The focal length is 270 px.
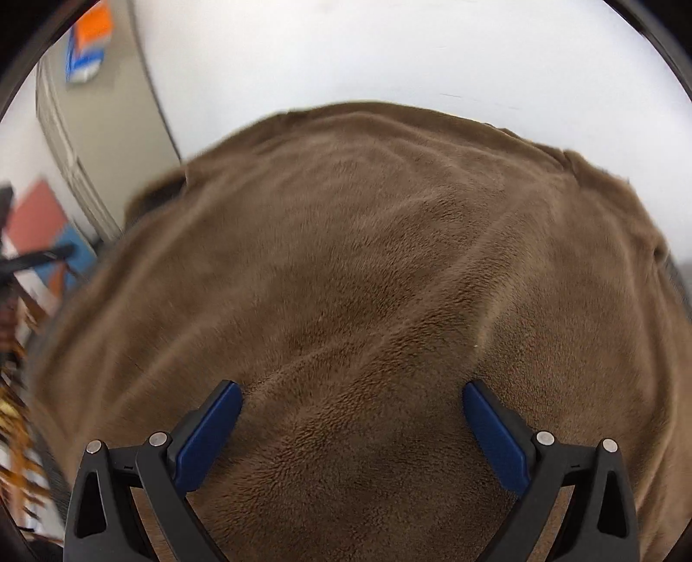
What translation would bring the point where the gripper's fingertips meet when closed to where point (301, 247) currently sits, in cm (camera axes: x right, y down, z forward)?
(-2.8, -6.7, 2.9)

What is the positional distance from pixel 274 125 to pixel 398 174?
0.258m

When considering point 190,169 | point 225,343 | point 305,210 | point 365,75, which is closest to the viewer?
point 225,343

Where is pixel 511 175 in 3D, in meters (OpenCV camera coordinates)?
(0.154, -0.114, 0.193)

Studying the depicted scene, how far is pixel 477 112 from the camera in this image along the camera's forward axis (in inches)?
14.30

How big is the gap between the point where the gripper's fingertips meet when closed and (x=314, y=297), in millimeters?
41

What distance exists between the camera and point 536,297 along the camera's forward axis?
0.389 ft

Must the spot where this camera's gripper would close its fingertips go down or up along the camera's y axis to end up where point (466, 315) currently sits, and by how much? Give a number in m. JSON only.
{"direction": "up", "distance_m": 0.028}

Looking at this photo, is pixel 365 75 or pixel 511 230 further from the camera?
pixel 365 75

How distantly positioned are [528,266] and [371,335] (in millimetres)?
104

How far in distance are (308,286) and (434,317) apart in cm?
6.6

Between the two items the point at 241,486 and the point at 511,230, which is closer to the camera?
the point at 241,486

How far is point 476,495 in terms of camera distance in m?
0.071

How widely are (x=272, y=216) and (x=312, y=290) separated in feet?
0.260

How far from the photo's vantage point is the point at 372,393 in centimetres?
10.0

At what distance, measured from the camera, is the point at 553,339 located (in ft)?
0.341

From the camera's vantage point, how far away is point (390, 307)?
0.402ft

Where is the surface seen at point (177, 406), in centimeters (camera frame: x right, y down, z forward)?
(-8.2, 5.3, 10.3)

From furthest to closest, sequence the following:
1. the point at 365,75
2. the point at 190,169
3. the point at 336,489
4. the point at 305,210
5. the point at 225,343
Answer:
1. the point at 365,75
2. the point at 190,169
3. the point at 305,210
4. the point at 225,343
5. the point at 336,489

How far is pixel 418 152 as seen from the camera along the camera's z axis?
8.88 inches

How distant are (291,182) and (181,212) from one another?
11.4cm

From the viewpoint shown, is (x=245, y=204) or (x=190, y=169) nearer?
(x=245, y=204)

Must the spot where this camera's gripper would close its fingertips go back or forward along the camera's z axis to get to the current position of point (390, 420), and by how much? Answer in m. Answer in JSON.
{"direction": "back", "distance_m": 0.036}

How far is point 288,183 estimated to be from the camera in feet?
0.677

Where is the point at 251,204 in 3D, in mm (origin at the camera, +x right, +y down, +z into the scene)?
(-76, -75, 195)

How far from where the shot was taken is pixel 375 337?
0.115 m

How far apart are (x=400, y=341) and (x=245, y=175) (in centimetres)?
22.1
